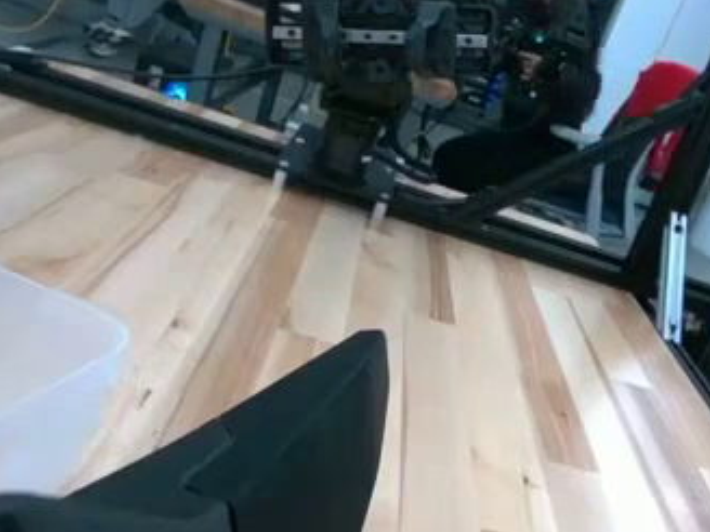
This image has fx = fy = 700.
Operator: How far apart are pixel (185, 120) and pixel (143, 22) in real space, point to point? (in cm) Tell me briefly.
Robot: Around 401.4 centimetres.
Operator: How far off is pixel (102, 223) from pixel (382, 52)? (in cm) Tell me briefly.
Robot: Around 25.0 centimetres.
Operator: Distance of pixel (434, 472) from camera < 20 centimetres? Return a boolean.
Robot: False
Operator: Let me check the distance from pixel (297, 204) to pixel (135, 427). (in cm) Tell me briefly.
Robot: The distance is about 37.1 centimetres.
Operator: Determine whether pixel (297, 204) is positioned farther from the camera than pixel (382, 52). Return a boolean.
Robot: True
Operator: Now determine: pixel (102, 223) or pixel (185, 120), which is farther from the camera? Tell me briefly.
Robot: Probably pixel (185, 120).
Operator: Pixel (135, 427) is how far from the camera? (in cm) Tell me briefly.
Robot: 37.2 centimetres.
